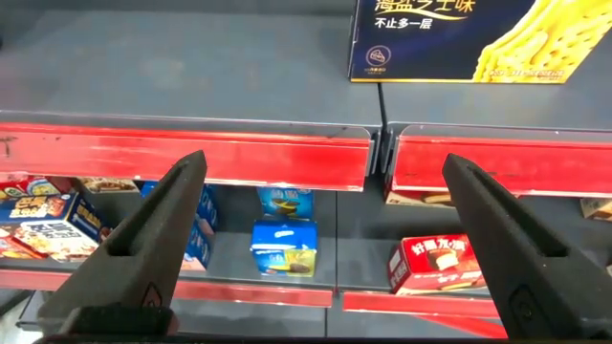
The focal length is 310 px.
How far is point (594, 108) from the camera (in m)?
0.211
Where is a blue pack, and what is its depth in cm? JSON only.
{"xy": [283, 242], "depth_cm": 46.1}
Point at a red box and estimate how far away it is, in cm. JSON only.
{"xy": [432, 267], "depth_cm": 45.7}
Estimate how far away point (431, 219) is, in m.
0.611
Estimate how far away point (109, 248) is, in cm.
7.7
